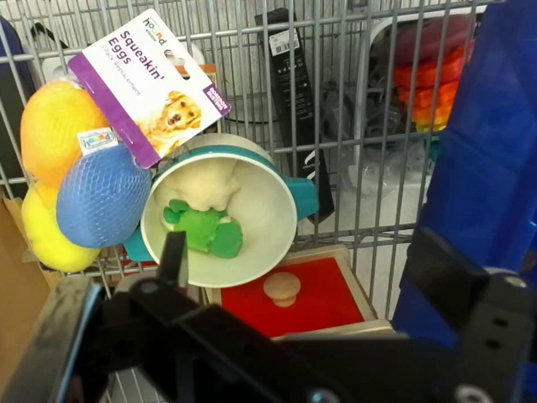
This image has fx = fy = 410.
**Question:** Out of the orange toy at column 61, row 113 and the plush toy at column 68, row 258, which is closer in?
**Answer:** The orange toy.

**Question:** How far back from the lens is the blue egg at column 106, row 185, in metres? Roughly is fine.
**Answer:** Around 0.27 metres.

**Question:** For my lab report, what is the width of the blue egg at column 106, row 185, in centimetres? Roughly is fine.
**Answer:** Around 6 centimetres.

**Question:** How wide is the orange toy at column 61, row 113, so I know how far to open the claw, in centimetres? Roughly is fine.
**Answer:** Around 7 centimetres.

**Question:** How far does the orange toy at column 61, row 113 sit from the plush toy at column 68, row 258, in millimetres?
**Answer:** Around 114 millimetres.

